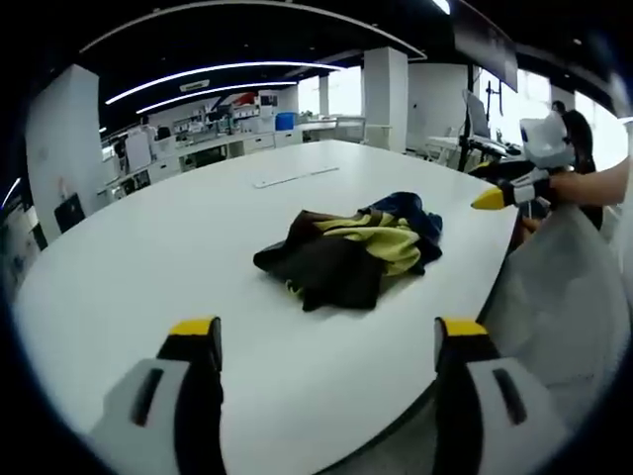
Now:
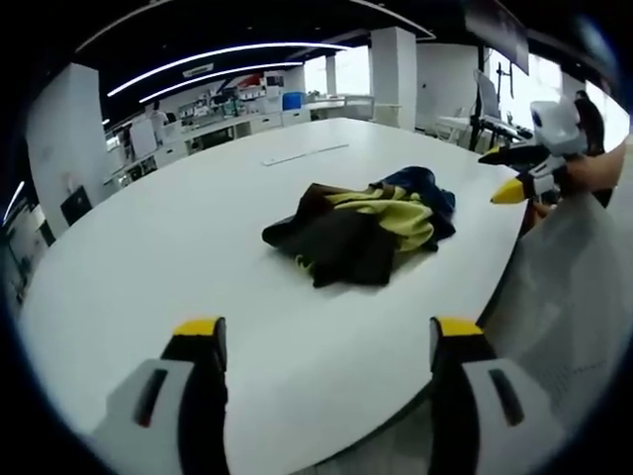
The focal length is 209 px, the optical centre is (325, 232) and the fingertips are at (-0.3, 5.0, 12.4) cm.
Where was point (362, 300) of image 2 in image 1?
[350, 323]
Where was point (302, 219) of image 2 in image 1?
[291, 245]
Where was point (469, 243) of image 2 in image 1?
[456, 264]
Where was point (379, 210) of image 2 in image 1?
[366, 237]
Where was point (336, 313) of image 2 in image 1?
[325, 335]
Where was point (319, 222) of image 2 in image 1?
[308, 248]
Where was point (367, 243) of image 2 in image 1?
[354, 269]
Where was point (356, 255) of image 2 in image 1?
[344, 281]
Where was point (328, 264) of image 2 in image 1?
[317, 289]
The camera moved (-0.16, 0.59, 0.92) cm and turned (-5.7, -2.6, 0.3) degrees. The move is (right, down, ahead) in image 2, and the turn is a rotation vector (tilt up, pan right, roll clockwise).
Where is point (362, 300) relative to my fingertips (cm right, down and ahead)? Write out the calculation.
In image 1: (350, 323)
Lens distortion: small
With the camera's turn undone = (350, 323) rotated by (5.7, 2.6, -0.3) degrees = (359, 300)
Parallax in x = 359 - 362 = -3 px, too small to triangulate
Depth ≈ 20.5 cm
Right of the camera ≈ 3.8 cm
Down from the camera ≈ 7.0 cm
Offset = (right, down, depth) - fingertips = (3.8, 7.0, 20.5) - (-0.3, 5.0, 12.4) = (4.1, 2.0, 8.1) cm
Would the fingertips close on that exact spot? no
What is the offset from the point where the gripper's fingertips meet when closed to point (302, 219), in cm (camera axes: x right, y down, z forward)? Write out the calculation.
In image 1: (291, 245)
Lens distortion: small
With the camera's turn undone = (291, 245) rotated by (5.7, 2.6, -0.3) degrees = (301, 224)
Parallax in y = 224 - 219 = 5 px, too small to triangulate
Depth ≈ 24.8 cm
Right of the camera = (x - centre x) × depth / focal length = (302 - 325) × 24.8 / 209 = -2.7 cm
Down from the camera = (y - centre y) × depth / focal length = (219 - 232) × 24.8 / 209 = -1.5 cm
Offset = (right, down, depth) - fingertips = (-2.7, -1.5, 24.8) - (-0.3, 5.0, 12.4) = (-2.4, -6.5, 12.4) cm
Would the fingertips close on that exact spot? no
